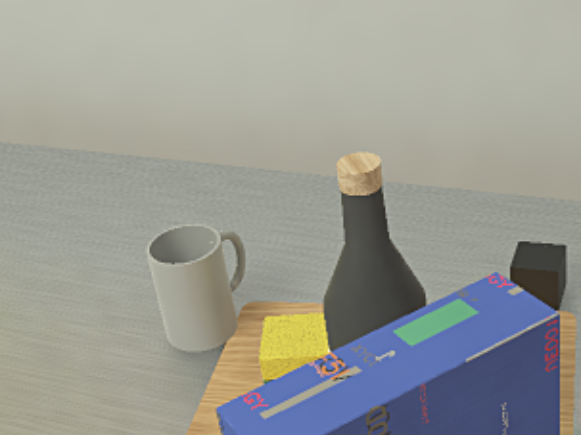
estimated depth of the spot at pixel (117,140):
5.2 feet
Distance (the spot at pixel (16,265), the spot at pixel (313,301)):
1.2 feet
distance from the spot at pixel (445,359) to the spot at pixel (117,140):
3.5 feet
